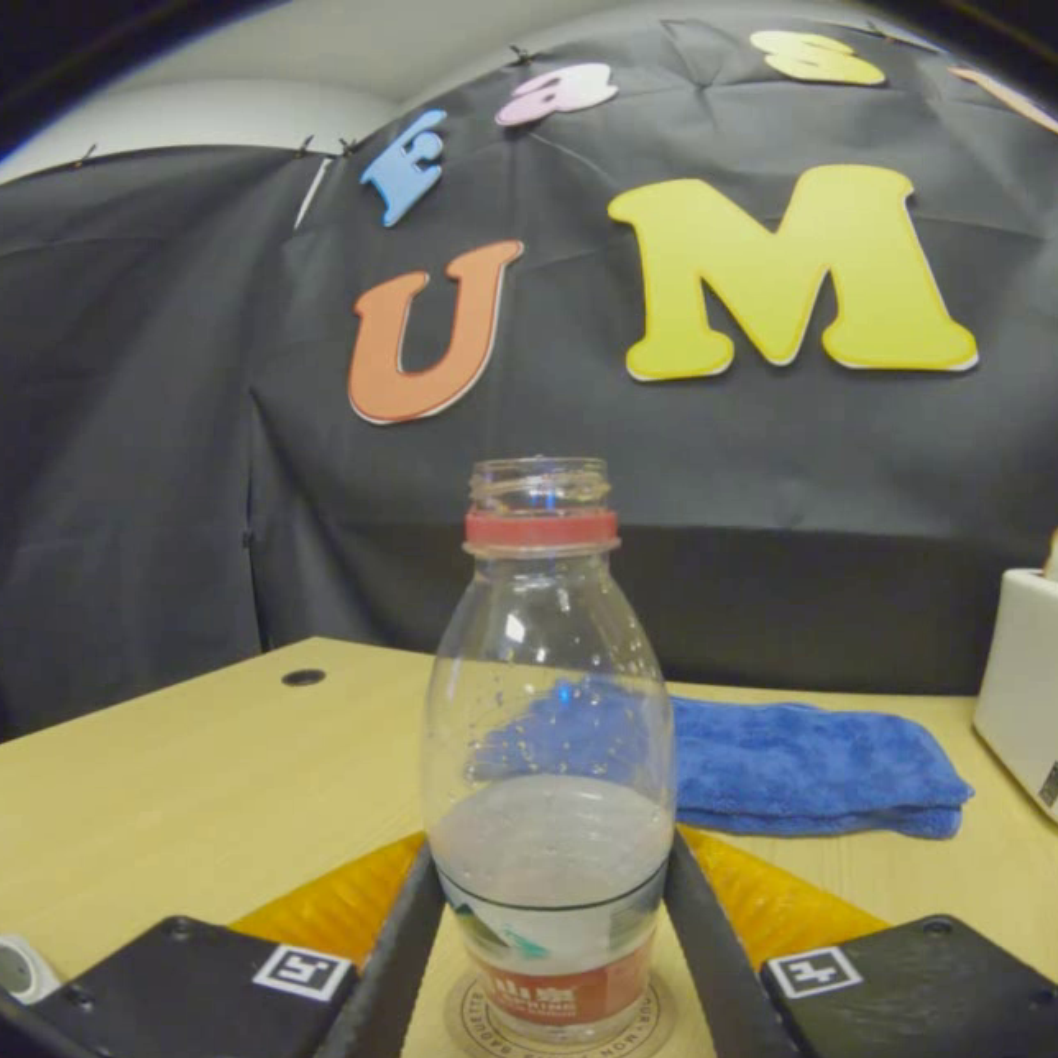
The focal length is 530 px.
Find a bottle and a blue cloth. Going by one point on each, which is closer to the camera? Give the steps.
Bottle: pixel (544, 700), depth ≈ 9.9 cm
Blue cloth: pixel (792, 769), depth ≈ 32.9 cm
Depths: 9.9 < 32.9
Closer: bottle
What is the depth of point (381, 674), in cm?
62.0
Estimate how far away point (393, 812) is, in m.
0.32
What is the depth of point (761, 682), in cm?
52.7
